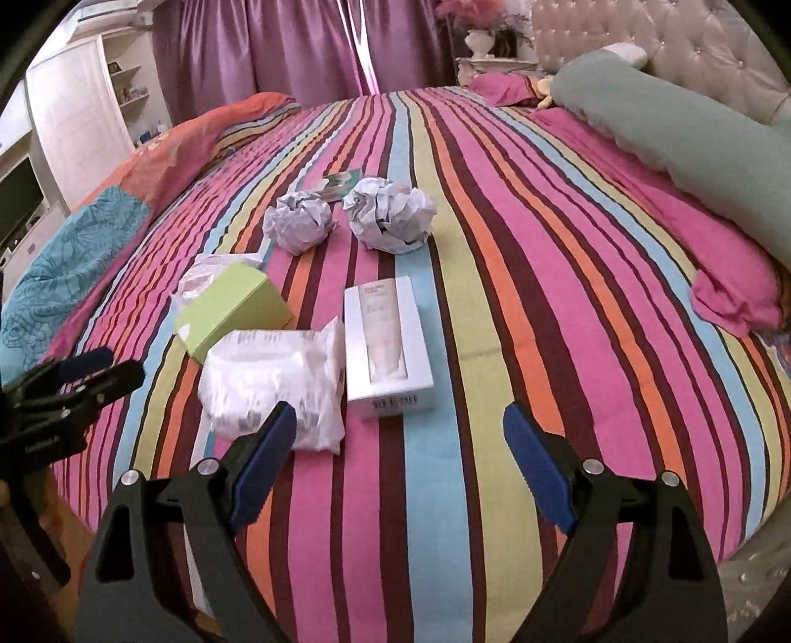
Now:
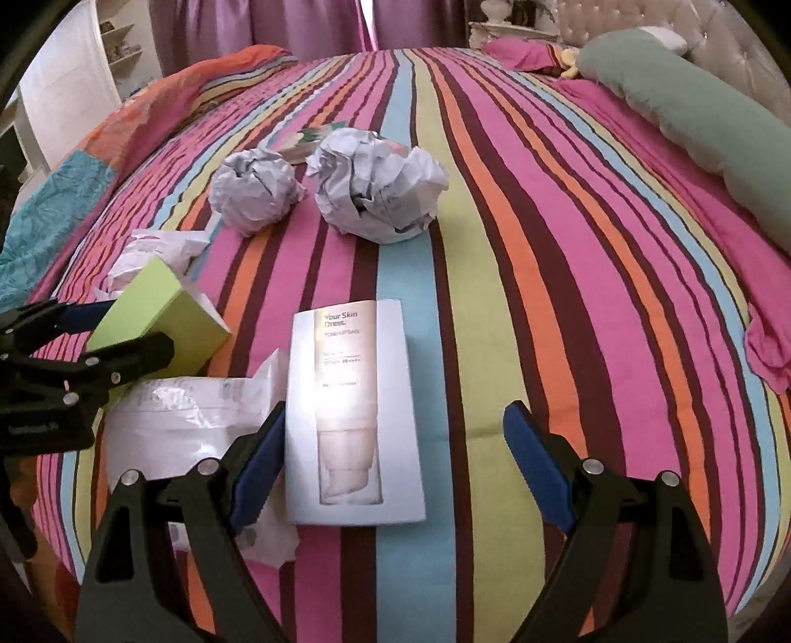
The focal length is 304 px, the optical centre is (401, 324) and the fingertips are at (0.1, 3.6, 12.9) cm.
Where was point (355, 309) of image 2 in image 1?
[383, 283]
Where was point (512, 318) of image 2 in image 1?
[485, 290]
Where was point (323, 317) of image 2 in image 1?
[364, 289]
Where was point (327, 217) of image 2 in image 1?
[359, 236]
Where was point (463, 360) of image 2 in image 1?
[453, 315]
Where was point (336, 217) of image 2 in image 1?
[366, 236]
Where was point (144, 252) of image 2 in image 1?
[211, 264]
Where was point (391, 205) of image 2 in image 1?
[401, 225]
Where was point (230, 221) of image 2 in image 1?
[285, 243]
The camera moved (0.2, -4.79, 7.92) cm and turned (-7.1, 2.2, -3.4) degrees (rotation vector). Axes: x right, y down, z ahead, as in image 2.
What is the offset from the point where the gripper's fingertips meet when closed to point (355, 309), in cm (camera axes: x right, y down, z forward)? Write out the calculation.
Same point in image 1: (383, 283)
Lens distortion: small
Corrected for the turn = (383, 283) rotated by (7.1, -2.2, 3.4) degrees = (374, 242)
Parallax in y = 242 − 309 = -67 px
Pixels from centre = 242 − 324 = -82 px
Depth = (focal length × move down − pixels from centre × move ahead) / parallax = (304 × (-4.79) − (-82) × 7.92) / (-67) = (-1456.16 − (-649.44)) / (-67) = -806.72 / (-67) = 12.0 cm
Right of the camera = (x − centre x) × depth / focal length = (355 − 401) × 12.0 / 304 = -1.8 cm
Down from the camera = (y − centre y) × depth / focal length = (309 − 324) × 12.0 / 304 = -0.6 cm
Offset = (right, down, depth) − fingertips = (-1.8, -0.6, 12.0) − (0.1, 3.6, 12.9) = (-1.9, -4.2, -0.9) cm
Between the fingers? no
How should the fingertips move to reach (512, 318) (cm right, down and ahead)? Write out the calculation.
Same point in image 1: (485, 290)
Lens distortion: small
Corrected for the turn = (485, 290) rotated by (7.1, -2.2, 3.4) degrees = (477, 256)
Parallax in y = 256 − 318 = -62 px
Pixels from centre = 256 − 324 = -68 px
Depth = (focal length × move down − pixels from centre × move ahead) / parallax = (304 × (-4.79) − (-68) × 7.92) / (-62) = (-1456.16 − (-538.56)) / (-62) = -917.6 / (-62) = 14.8 cm
Right of the camera ≈ 5.7 cm
Down from the camera ≈ -0.3 cm
Offset = (right, down, depth) − fingertips = (5.7, -0.3, 14.8) − (0.1, 3.6, 12.9) = (5.6, -3.9, 1.9) cm
Between the fingers? no
